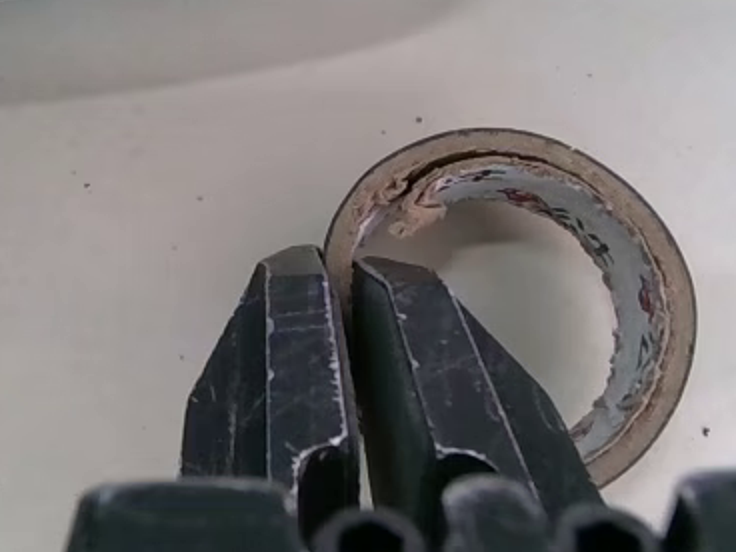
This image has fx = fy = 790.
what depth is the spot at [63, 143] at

11.8 centimeters.

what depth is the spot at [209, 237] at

11.9 centimeters.

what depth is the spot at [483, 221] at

12.5 centimeters.

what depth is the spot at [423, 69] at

13.0 centimeters.

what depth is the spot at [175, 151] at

12.1 centimeters.

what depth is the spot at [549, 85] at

13.3 centimeters.

